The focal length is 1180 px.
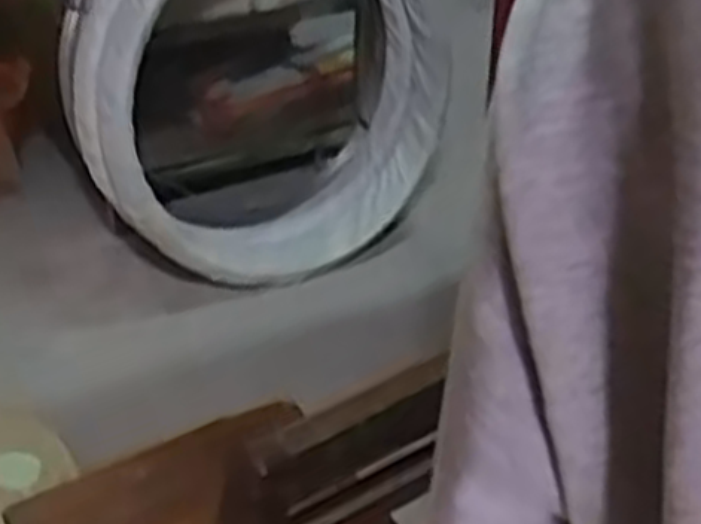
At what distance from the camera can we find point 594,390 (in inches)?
10.21

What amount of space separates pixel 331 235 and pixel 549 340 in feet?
5.393

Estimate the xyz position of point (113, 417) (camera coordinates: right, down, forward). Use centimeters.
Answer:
(-32.2, 21.2, 159.8)

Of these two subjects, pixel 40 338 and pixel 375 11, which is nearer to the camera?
pixel 40 338

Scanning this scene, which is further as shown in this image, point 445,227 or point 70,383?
point 445,227

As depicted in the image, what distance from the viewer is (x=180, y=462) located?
104.6 centimetres

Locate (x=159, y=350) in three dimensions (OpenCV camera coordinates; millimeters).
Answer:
(-275, 128, 1696)

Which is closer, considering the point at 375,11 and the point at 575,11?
the point at 575,11

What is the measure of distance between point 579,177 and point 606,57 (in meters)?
0.026

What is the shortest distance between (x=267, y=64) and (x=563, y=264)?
1.874 m

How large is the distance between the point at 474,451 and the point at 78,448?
132.4cm

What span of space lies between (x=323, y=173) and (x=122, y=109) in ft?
1.674

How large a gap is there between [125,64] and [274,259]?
1.399ft

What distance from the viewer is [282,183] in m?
2.076

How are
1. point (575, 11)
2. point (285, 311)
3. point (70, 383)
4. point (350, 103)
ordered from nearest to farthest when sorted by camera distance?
1. point (575, 11)
2. point (70, 383)
3. point (285, 311)
4. point (350, 103)

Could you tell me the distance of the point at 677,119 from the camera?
0.231 meters

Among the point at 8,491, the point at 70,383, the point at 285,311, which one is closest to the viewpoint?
the point at 8,491

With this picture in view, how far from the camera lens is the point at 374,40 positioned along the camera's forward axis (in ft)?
6.473

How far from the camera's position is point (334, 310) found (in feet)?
5.993

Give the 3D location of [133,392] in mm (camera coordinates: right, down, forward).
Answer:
(-302, 181, 1634)

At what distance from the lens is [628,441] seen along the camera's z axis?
259 millimetres

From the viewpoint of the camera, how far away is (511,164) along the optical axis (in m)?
0.259

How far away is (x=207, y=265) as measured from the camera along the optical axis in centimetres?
184.0
